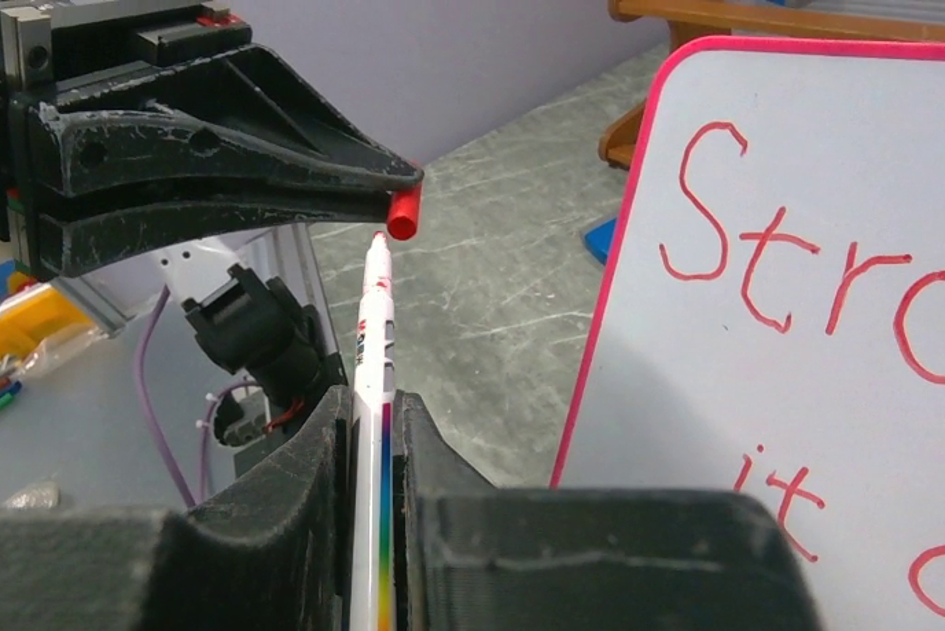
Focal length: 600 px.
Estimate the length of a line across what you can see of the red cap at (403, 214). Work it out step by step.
Real size ≈ 1.9 cm
Opposite edges: (401, 240), (405, 190)
Apparent size = √((405 − 401)² + (240 − 190)²) = 50 px
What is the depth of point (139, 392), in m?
0.68
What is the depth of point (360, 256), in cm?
70.8
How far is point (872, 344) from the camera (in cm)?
23.7
